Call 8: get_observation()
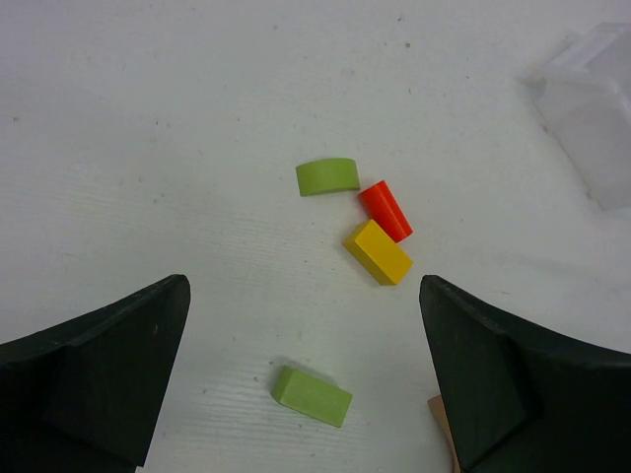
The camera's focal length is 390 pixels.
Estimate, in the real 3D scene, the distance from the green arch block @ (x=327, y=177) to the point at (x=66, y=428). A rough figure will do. 0.25m
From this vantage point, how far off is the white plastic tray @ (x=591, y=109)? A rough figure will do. 0.36m
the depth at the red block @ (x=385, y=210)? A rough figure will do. 0.31m
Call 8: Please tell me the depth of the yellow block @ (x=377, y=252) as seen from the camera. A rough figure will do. 0.30m
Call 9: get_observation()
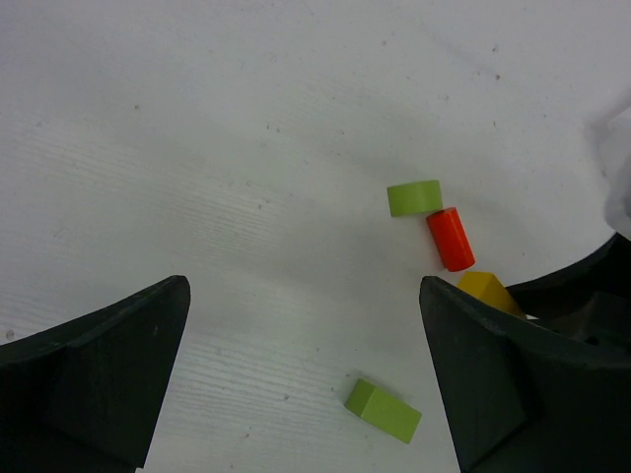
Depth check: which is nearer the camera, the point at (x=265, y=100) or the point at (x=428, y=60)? the point at (x=265, y=100)
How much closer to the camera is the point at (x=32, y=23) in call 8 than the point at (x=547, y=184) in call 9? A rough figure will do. 0.13m
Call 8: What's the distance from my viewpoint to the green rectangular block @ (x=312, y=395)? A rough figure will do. 0.27m
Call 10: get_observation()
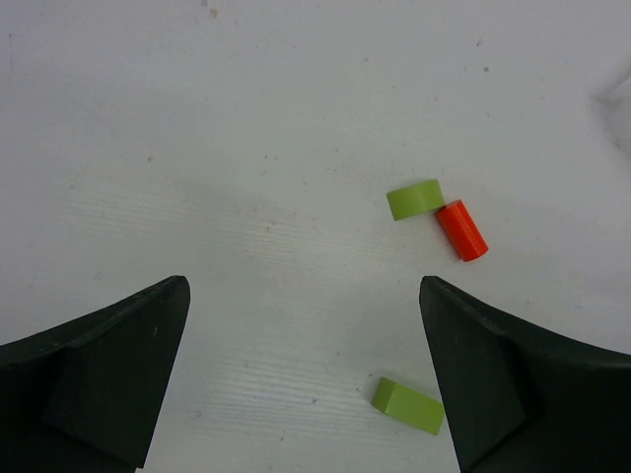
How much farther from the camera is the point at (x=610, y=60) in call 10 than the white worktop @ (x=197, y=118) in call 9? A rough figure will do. 0.17m
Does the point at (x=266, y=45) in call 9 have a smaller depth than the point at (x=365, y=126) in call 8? yes
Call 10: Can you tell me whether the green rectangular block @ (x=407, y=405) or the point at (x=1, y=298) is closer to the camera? the point at (x=1, y=298)
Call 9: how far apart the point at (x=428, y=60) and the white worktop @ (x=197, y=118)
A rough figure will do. 0.21m
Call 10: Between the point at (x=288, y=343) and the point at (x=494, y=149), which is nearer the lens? the point at (x=288, y=343)
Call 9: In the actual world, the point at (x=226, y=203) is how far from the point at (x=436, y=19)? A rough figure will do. 0.26m
